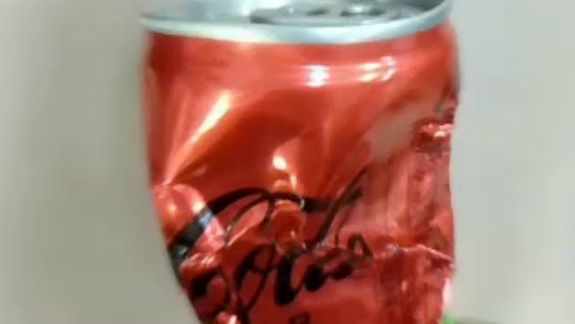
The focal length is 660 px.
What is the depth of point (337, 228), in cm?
10.6
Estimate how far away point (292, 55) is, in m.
0.102
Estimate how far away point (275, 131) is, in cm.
10.4
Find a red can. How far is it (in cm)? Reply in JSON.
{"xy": [302, 104], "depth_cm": 10.3}
